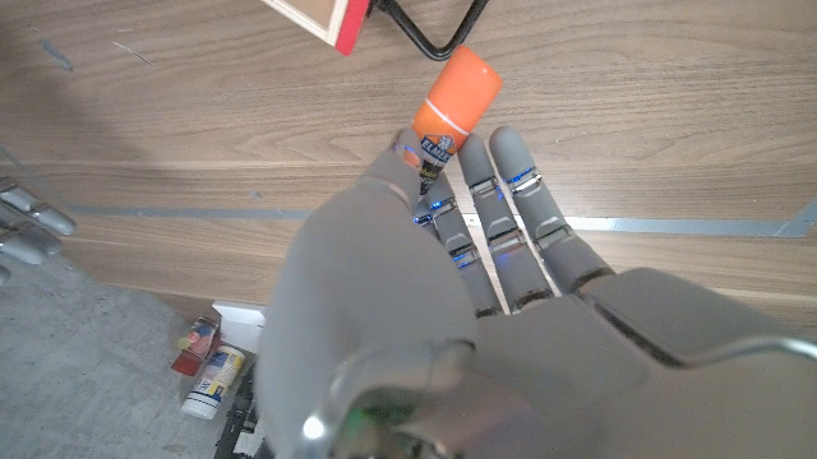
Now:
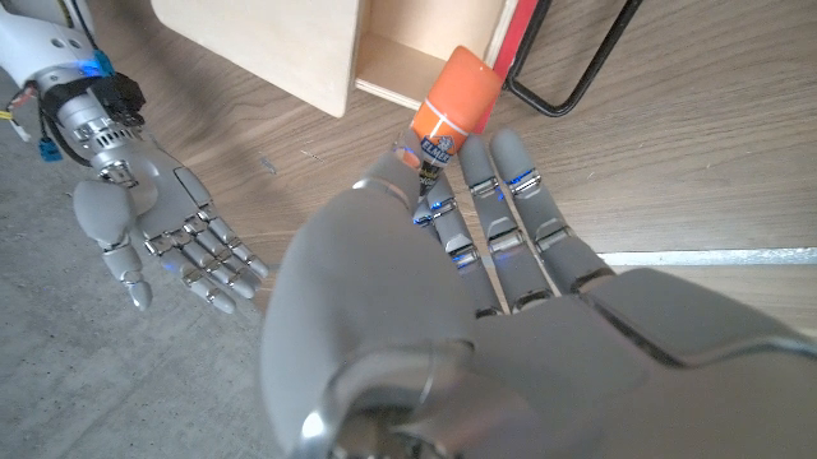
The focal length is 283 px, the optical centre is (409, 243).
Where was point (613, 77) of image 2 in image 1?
[493, 32]
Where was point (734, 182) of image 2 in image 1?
[571, 158]
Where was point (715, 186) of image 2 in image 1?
[559, 160]
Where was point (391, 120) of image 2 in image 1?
[254, 24]
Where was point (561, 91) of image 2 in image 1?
[445, 35]
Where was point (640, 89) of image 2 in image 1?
[514, 52]
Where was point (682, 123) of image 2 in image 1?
[542, 95]
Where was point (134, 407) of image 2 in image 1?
out of view
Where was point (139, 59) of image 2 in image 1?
out of view
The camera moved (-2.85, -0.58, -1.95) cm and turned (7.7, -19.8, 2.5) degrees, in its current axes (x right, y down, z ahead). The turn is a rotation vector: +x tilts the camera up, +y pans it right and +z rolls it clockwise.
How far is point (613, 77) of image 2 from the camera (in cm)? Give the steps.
In image 1: (493, 32)
Lens distortion: small, but non-square pixels can throw off triangulation
Depth ~ 22.6 cm
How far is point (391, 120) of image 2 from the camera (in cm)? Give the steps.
In image 1: (254, 24)
Lens distortion: small, but non-square pixels can throw off triangulation
Depth ~ 32.3 cm
